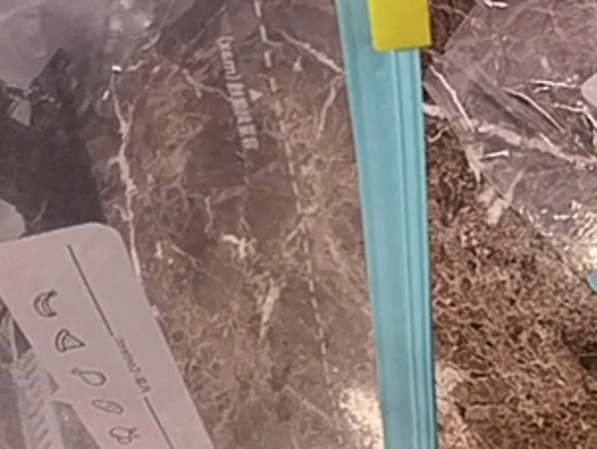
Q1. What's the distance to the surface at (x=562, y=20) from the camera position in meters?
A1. 0.292

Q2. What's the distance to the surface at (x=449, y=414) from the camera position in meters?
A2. 0.252

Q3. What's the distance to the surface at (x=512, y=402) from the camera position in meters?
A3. 0.238

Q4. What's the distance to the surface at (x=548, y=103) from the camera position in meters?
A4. 0.280

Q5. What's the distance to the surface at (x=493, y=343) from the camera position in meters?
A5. 0.253

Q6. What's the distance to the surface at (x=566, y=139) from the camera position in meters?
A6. 0.267

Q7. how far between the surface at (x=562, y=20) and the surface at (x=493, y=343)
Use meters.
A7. 0.155

